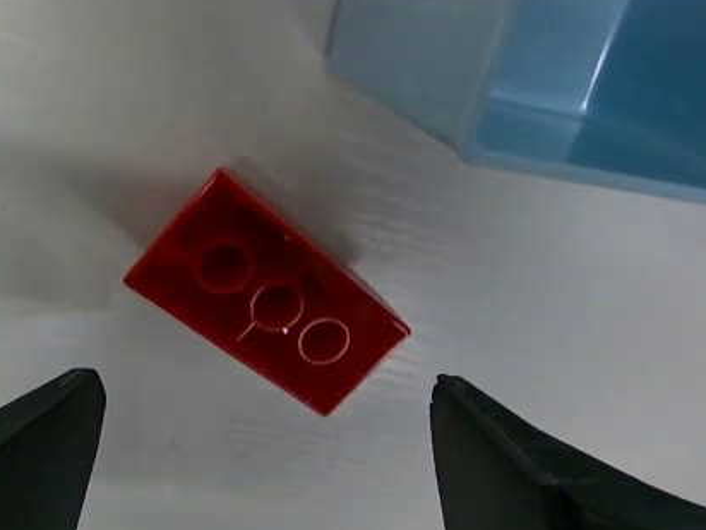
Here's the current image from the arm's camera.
Compared with point (x=427, y=98), is the red brick @ (x=266, y=313) farther from the camera?
a) No b) Yes
b)
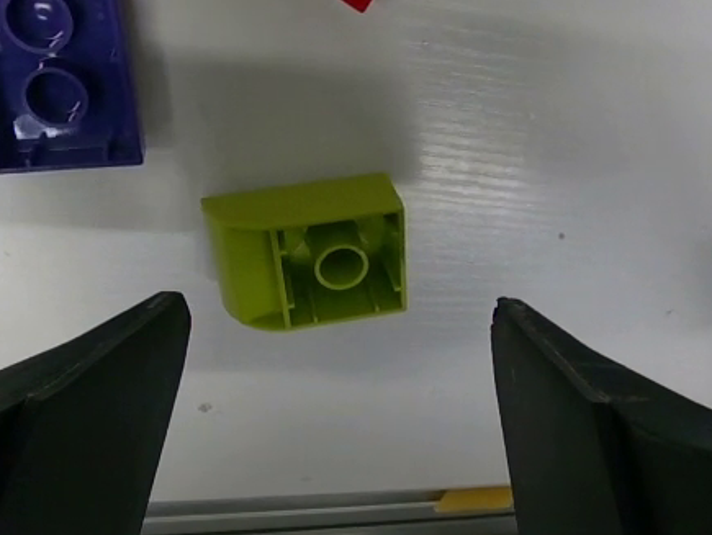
Compared with point (x=446, y=221), is point (x=319, y=10) farther from the camera?
a) Yes b) No
b)
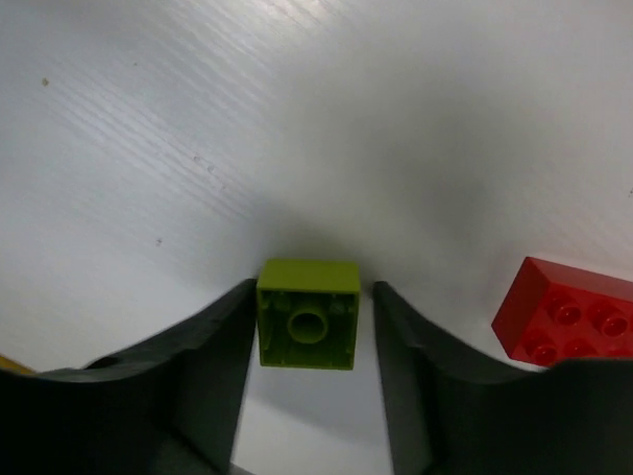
Compared with the lime green lego @ (x=309, y=326), is point (x=376, y=57) farther from the camera?
a) No b) Yes
a)
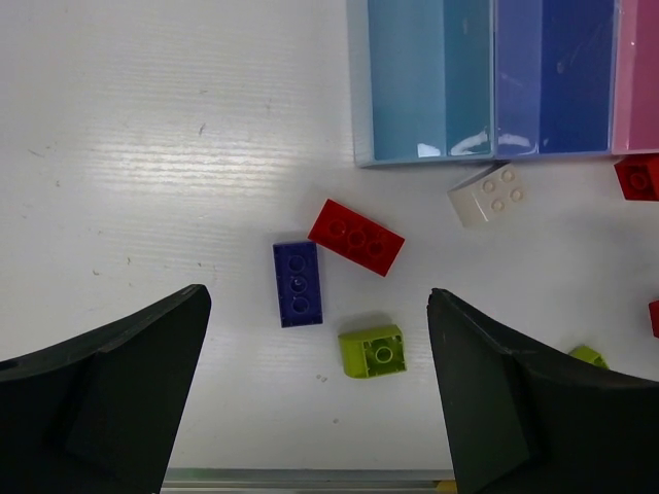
Compared with the legos @ (x=355, y=237), is the containers @ (x=483, y=82) farther from the camera?
a) Yes b) No
b)
